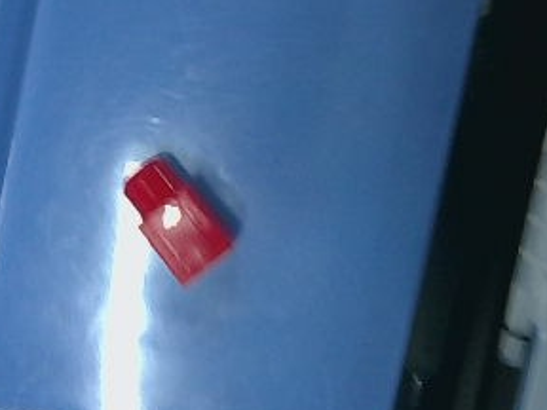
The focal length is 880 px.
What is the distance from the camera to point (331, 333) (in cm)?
45.1

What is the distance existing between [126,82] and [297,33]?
0.089 metres

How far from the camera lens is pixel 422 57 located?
0.438 meters

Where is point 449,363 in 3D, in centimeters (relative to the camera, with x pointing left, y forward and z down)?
(-5.9, 29.9, 5.3)

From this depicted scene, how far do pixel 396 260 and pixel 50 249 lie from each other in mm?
175

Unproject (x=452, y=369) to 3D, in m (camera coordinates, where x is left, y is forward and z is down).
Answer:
(-0.060, 0.299, 0.055)

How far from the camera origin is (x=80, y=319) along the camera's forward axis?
447 millimetres

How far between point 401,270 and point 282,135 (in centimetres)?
9.1

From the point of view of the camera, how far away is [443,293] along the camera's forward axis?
29.8cm

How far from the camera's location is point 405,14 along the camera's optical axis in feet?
1.431

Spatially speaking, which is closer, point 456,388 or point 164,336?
point 456,388

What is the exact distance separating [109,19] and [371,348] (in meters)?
0.212

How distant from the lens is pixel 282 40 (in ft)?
1.433

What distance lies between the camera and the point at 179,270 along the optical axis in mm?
416

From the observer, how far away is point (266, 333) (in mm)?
450

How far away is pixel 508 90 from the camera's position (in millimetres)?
291

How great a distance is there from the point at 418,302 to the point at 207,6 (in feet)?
0.672

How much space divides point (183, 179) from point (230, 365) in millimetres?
98

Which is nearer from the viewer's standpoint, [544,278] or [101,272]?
[544,278]

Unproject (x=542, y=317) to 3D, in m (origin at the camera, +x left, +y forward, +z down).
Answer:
(-0.085, 0.281, 0.036)
